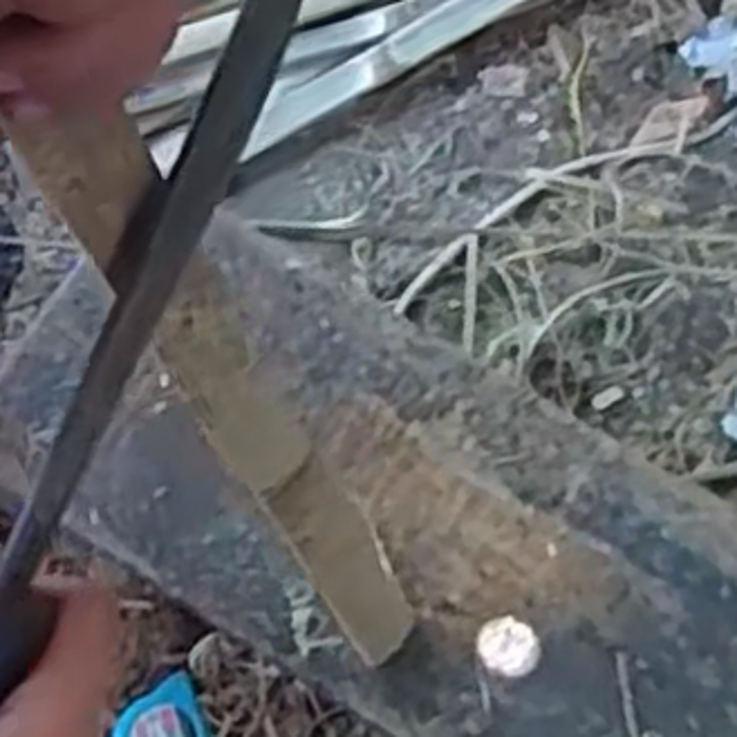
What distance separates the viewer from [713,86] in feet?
3.278

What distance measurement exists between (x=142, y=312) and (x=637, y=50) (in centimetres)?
70.7

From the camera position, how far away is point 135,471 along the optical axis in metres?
0.738

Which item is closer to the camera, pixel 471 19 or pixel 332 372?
pixel 332 372

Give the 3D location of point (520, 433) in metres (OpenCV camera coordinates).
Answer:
(0.082, 0.034, 0.768)

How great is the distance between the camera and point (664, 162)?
3.207 feet

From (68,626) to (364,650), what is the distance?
12.76 inches

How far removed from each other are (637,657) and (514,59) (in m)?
0.455

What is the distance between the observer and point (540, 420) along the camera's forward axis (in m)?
0.771

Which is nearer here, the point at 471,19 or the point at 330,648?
the point at 330,648

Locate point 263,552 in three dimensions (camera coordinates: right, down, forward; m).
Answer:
(-0.055, 0.094, 0.736)

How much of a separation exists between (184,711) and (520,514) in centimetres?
21.9

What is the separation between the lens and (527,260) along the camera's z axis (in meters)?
0.923

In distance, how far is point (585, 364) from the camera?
0.916 meters

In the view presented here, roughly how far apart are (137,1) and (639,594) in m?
0.526

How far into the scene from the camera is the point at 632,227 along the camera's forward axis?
36.66 inches

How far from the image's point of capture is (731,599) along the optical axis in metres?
0.752

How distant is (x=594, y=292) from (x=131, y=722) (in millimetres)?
389

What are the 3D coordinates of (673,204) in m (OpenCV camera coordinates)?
(0.207, -0.112, 0.962)

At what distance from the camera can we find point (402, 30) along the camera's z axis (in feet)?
3.174
